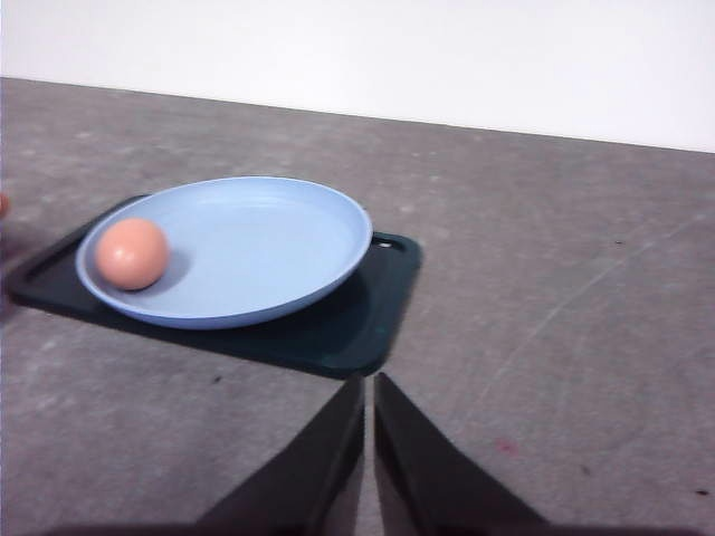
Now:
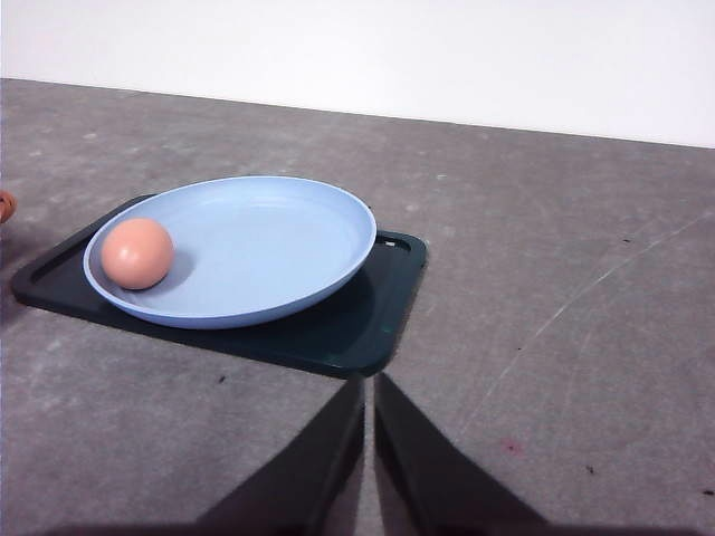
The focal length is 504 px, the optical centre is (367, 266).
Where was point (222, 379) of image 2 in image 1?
[218, 379]
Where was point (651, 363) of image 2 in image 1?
[644, 364]
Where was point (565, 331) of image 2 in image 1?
[559, 332]
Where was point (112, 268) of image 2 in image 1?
[106, 268]
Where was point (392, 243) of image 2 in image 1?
[387, 245]
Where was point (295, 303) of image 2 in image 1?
[291, 303]
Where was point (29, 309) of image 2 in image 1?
[23, 309]
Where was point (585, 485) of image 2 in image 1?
[580, 484]
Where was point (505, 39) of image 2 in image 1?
[499, 42]
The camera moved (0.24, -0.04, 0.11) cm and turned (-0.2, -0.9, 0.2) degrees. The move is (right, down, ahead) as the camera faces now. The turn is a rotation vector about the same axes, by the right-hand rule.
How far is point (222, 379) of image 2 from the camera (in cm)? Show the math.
Match in image 1: (218, 379)
Lens distortion: small
With the camera's turn undone = (218, 379) rotated by (0.2, 0.9, -0.2) degrees = (227, 377)
Parallax in x = 227 - 222 = 5 px, too small to triangulate
Depth by eye ~ 28.8 cm
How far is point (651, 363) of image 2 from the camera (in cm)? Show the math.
Match in image 1: (644, 364)
Lens distortion: small
With the camera's turn undone = (644, 364) rotated by (0.2, 0.9, -0.2) degrees = (655, 362)
Parallax in x = 655 - 651 = 4 px, too small to triangulate
Depth by eye ~ 31.0 cm
